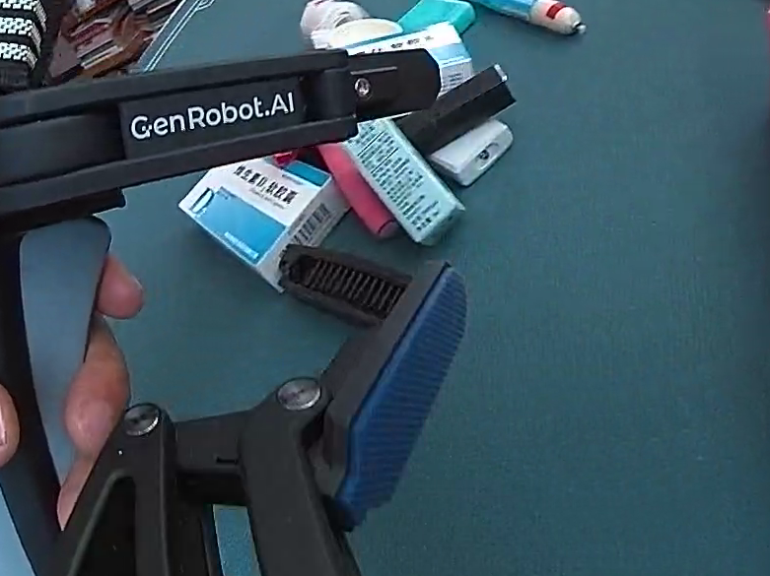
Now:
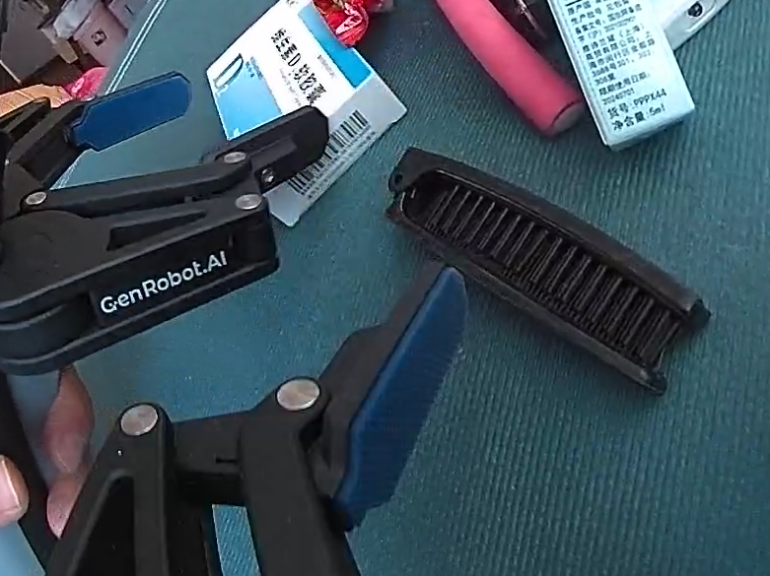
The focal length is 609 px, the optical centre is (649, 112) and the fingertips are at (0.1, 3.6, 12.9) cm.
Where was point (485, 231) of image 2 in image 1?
[361, 291]
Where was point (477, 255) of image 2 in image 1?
[363, 307]
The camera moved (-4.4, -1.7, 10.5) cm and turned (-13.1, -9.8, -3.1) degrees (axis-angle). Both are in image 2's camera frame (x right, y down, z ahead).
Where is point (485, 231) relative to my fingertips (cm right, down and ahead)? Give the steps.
In image 1: (361, 291)
Lens distortion: too large to triangulate
Depth ≈ 15.6 cm
Right of the camera ≈ -4.4 cm
Down from the camera ≈ 3.2 cm
Offset = (right, down, depth) − fingertips = (-4.4, 3.2, 15.6) − (0.1, 3.6, 12.9) = (-4.5, -0.4, 2.7) cm
Between the fingers? no
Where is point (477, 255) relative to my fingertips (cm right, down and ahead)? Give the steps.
In image 1: (363, 307)
Lens distortion: too large to triangulate
Depth ≈ 15.3 cm
Right of the camera ≈ -4.6 cm
Down from the camera ≈ 3.8 cm
Offset = (right, down, depth) − fingertips = (-4.6, 3.8, 15.3) − (0.1, 3.6, 12.9) = (-4.7, 0.2, 2.4) cm
Between the fingers? no
